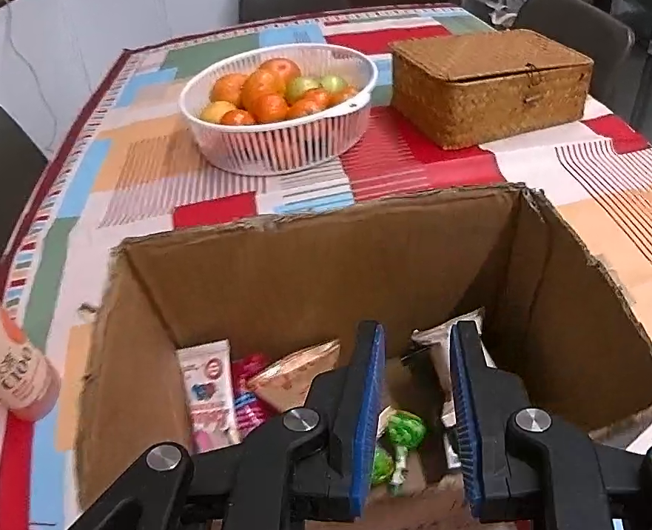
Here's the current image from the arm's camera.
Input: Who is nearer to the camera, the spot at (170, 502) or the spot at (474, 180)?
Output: spot at (170, 502)
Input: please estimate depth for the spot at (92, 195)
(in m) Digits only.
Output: 0.54
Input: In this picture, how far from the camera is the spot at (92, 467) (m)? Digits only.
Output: 0.15
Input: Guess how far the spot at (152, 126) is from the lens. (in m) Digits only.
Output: 0.66
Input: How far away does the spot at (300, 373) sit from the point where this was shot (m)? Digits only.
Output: 0.29
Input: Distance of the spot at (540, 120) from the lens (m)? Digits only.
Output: 0.53
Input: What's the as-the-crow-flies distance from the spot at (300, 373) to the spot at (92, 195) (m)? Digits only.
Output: 0.42
